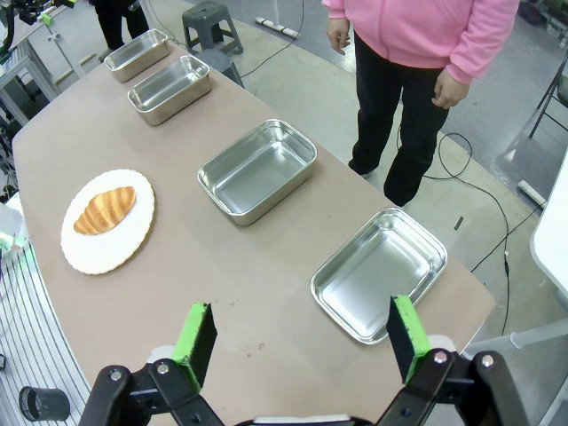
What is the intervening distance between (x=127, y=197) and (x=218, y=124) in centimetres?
24.0

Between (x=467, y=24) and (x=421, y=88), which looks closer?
(x=467, y=24)

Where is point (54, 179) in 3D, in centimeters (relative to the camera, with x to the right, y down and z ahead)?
(-55.4, -9.7, 62.7)

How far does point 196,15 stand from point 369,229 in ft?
6.54

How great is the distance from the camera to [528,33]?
2200 millimetres

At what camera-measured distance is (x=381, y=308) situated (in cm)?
44.6

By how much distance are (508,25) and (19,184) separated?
1.24 metres

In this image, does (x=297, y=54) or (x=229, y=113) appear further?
(x=297, y=54)

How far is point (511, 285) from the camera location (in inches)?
49.87

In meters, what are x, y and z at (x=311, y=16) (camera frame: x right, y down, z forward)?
(0.239, -1.766, 2.381)

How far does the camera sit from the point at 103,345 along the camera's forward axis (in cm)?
45.0

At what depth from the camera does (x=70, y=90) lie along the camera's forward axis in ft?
2.60

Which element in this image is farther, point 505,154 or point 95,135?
point 505,154

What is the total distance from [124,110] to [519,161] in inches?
80.43

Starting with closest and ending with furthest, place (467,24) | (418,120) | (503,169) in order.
1. (467,24)
2. (418,120)
3. (503,169)

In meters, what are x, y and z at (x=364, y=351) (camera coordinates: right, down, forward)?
(0.114, 0.188, 0.421)

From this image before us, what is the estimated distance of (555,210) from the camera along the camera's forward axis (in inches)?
19.43

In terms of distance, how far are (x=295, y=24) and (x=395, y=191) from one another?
183.0cm

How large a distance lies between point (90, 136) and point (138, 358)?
551 mm

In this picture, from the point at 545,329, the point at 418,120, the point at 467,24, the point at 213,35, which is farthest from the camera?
the point at 213,35

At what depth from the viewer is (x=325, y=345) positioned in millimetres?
431

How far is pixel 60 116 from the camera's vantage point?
0.74 metres

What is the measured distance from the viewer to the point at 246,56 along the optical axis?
2217 mm
